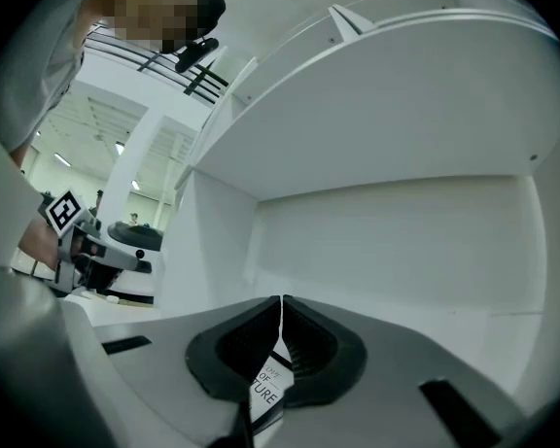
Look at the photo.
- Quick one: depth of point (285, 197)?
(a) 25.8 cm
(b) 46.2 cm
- b
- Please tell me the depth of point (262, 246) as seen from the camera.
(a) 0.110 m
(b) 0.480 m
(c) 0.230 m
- b
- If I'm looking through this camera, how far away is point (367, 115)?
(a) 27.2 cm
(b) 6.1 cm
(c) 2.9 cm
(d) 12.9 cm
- d
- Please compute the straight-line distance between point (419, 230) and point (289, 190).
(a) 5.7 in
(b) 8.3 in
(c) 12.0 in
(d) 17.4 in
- c
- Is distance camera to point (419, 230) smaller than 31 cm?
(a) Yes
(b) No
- a
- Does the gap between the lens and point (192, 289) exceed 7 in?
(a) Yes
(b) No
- a
